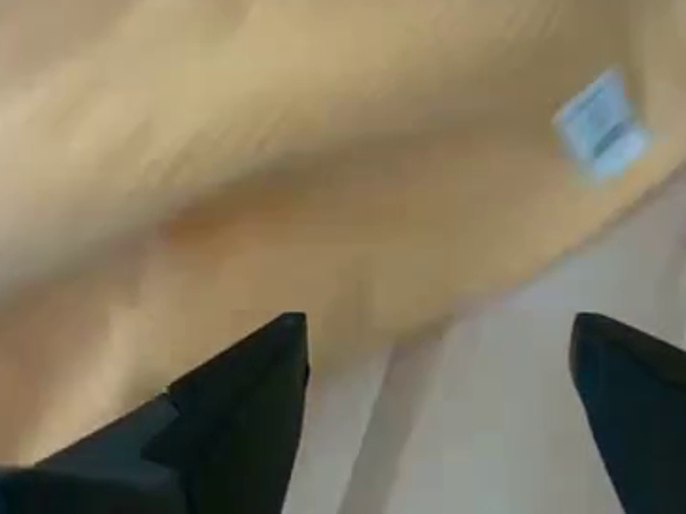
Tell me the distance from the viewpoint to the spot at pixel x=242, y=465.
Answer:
74 mm
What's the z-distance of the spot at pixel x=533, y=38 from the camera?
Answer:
197 mm
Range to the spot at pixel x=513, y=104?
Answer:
205 mm
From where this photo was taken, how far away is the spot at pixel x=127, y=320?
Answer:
204 mm
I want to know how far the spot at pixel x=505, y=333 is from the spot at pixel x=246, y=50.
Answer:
127 mm
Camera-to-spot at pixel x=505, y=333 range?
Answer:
210 mm
